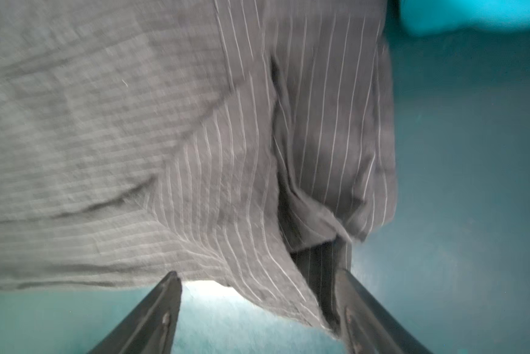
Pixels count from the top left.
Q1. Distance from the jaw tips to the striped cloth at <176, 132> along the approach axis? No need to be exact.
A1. 14cm

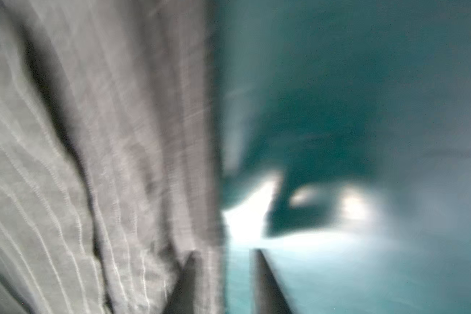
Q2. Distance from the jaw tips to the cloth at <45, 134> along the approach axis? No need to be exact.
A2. 3cm

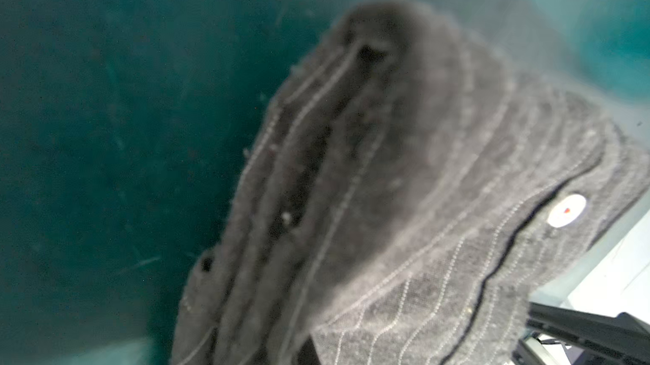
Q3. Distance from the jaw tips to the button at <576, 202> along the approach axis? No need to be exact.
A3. 4cm

